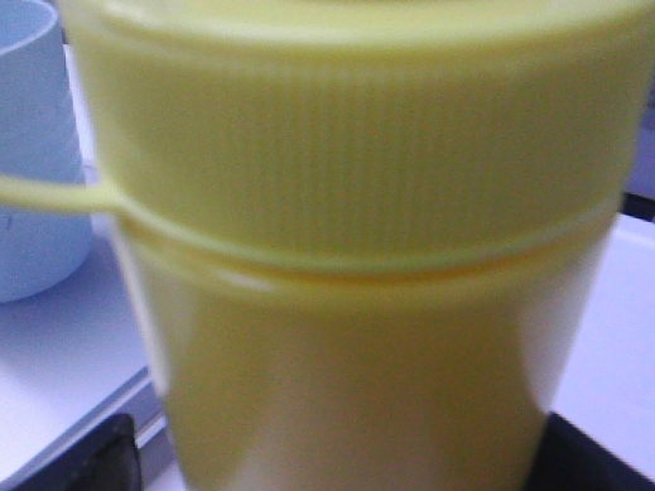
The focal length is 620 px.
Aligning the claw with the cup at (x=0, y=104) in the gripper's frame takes 9.2 cm to the left and 5.8 cm up.
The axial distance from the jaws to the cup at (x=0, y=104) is 7.7 cm.
